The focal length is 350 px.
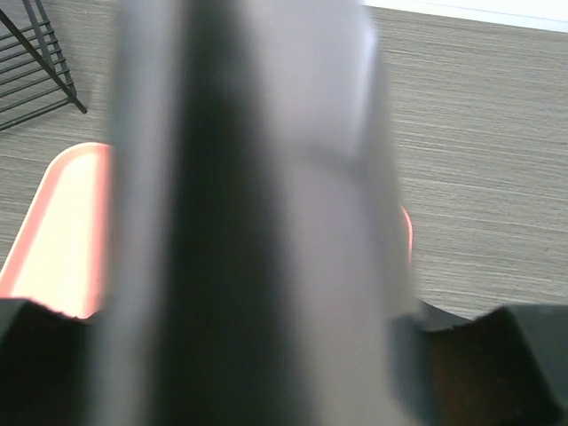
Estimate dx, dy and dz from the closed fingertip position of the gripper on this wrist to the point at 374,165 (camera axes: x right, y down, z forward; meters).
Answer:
(0.083, -0.060, 0.160)

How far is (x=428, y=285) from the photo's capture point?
276 mm

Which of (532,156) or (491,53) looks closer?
(532,156)

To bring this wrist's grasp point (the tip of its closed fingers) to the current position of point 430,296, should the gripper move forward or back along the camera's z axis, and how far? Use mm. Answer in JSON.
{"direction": "forward", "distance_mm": 124}

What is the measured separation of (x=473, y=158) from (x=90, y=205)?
0.338m

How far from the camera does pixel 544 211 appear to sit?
11.76 inches

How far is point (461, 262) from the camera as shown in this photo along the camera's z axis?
283 mm

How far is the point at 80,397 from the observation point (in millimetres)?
44

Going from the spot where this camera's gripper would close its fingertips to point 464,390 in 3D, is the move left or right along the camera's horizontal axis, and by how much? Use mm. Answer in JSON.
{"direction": "right", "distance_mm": 25}

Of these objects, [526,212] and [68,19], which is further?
[68,19]

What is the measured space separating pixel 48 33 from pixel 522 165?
0.474m

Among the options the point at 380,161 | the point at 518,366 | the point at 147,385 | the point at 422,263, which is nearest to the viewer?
the point at 518,366

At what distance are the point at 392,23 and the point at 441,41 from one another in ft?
0.177

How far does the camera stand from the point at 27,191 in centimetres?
29.5

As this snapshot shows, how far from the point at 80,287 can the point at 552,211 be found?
39.7 centimetres

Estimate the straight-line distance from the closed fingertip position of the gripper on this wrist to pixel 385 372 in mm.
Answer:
90

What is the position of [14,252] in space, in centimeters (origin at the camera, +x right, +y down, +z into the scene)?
(-21.1, 3.1, 26.8)

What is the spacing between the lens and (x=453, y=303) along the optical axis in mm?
272

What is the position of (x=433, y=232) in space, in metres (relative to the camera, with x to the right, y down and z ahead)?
(0.124, 0.017, 0.290)

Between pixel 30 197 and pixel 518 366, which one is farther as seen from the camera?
pixel 30 197

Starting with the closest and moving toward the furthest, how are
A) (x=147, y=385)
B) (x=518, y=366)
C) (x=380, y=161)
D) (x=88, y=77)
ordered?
(x=518, y=366) < (x=147, y=385) < (x=380, y=161) < (x=88, y=77)

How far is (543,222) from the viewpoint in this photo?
0.295 m

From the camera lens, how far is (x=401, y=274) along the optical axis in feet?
0.895

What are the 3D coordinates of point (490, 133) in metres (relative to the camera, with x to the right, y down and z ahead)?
(0.192, -0.074, 0.323)

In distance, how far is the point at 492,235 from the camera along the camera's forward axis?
0.953ft

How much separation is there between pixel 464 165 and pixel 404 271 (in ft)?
0.387

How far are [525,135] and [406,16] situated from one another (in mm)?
173
